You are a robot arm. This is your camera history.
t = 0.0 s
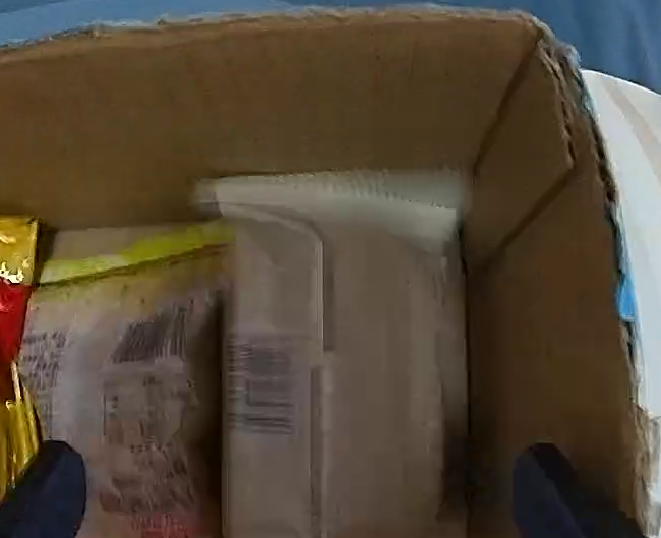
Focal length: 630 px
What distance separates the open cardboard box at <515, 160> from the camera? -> approx. 12.9 centimeters
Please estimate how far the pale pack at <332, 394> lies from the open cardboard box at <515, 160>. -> approx. 6.7 centimeters
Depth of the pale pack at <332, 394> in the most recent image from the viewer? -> approx. 14.2 centimeters
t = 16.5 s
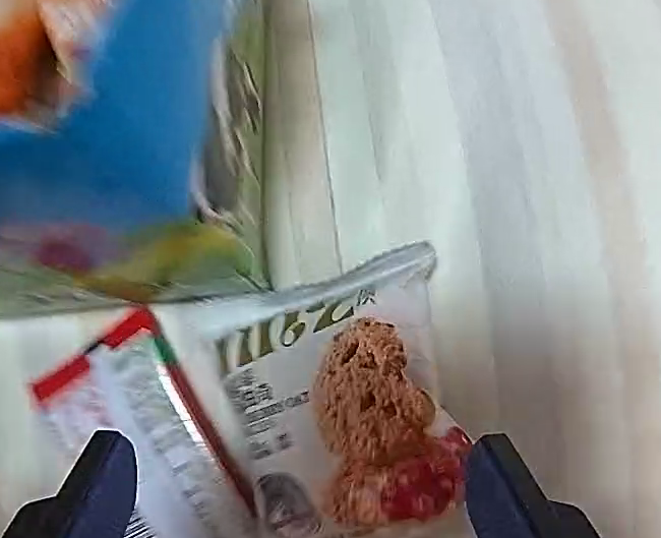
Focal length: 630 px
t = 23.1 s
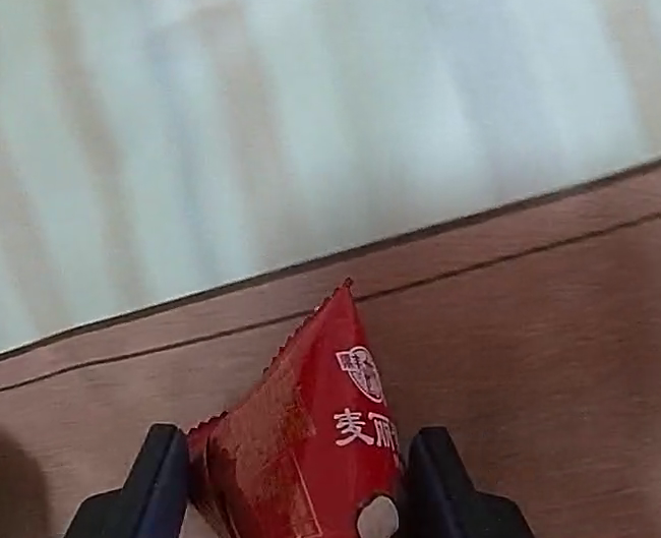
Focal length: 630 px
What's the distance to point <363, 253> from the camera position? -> approx. 13.6 centimeters
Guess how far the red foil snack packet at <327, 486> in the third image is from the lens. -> approx. 9.3 centimeters
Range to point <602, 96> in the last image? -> approx. 12.1 centimeters
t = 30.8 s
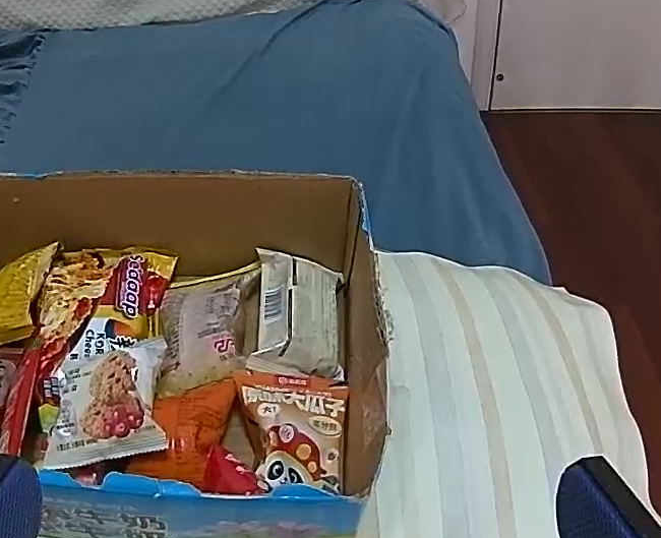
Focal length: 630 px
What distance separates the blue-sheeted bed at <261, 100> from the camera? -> approx. 125.9 centimeters
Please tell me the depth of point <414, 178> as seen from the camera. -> approx. 103.5 centimeters
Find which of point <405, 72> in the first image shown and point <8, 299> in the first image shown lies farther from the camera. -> point <8, 299> in the first image shown
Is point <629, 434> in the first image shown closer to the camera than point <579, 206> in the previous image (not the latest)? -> yes
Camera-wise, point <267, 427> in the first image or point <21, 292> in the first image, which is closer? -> point <267, 427> in the first image
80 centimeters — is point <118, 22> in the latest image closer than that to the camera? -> no
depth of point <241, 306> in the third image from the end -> approx. 20.1 centimeters
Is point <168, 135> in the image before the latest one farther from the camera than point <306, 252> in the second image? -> no
